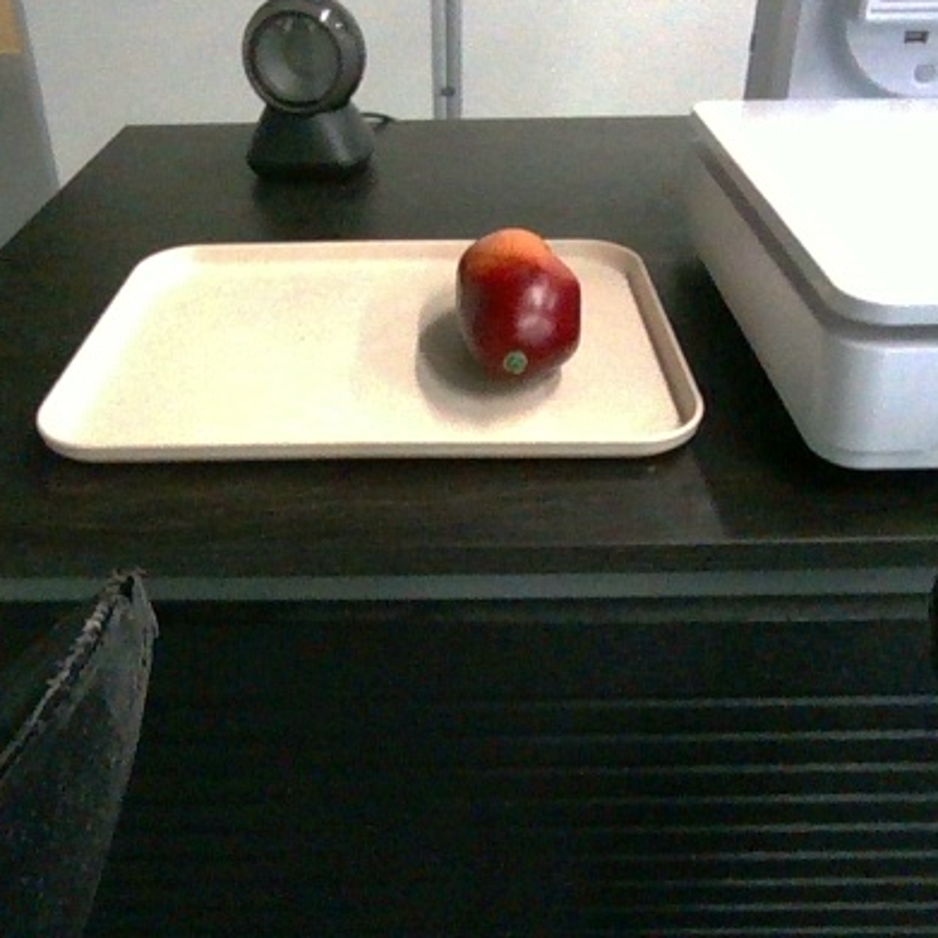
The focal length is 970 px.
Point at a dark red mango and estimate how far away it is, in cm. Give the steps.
Pixel: (521, 301)
Endpoints: (459, 304), (581, 304)
Size in the image = 581 - 459 = 122 px
Physical size ≈ 5.8 cm
Distance from the camera = focal length · physical size / size in the image = 970 · 5.8 / 122 = 46.1 cm
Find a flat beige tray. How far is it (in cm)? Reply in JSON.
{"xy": [262, 365], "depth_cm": 49.4}
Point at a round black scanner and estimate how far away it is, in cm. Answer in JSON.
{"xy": [310, 85], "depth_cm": 72.0}
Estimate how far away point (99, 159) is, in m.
0.788
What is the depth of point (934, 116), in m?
0.551
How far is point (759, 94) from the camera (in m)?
0.704
